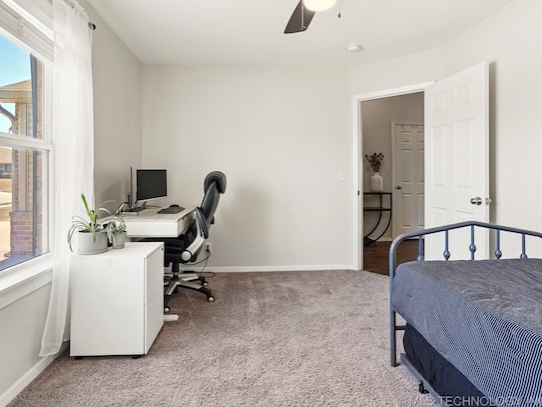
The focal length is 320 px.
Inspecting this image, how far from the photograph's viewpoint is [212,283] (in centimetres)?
335

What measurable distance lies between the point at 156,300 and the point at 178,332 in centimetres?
31

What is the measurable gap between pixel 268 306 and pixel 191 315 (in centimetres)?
64

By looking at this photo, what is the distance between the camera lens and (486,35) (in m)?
2.70

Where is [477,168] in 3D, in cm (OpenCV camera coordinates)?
(165, -28, 265)

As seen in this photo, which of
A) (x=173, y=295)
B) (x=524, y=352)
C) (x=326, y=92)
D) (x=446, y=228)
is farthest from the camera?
(x=326, y=92)

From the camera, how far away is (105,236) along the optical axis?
1.99m

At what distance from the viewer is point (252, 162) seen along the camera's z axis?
12.4ft

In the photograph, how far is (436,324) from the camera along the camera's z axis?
4.41ft

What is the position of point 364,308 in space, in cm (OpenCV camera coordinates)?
(78, 87, 273)

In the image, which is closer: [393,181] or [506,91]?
[506,91]

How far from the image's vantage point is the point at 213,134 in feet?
12.2

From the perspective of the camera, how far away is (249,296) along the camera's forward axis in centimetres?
298

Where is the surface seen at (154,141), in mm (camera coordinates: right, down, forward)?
(-1348, -713, 3668)

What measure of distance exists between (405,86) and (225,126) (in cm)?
201

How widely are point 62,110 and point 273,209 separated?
7.89ft

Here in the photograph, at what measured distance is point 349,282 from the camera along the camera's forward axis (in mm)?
3408

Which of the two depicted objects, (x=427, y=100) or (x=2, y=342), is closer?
(x=2, y=342)

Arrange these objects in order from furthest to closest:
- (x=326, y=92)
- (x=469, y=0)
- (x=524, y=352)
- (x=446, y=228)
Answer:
(x=326, y=92), (x=469, y=0), (x=446, y=228), (x=524, y=352)

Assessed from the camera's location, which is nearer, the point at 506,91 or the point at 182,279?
the point at 506,91

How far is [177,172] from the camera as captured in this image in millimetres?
3713

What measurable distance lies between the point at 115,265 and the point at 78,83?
1148mm

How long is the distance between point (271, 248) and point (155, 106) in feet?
6.96
